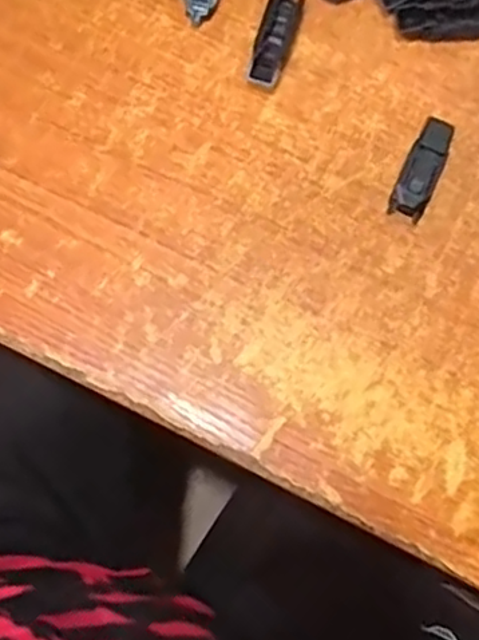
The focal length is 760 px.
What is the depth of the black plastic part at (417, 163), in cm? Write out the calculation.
Opposite edges: (443, 120), (402, 215)
True span: about 6.2 cm
Span in pixels = sqrt((443 - 402)^2 + (215 - 120)^2) = 103 px
Distance = focal length * true span / span in pixels = 760 * 6.2 / 103 = 45.7 cm
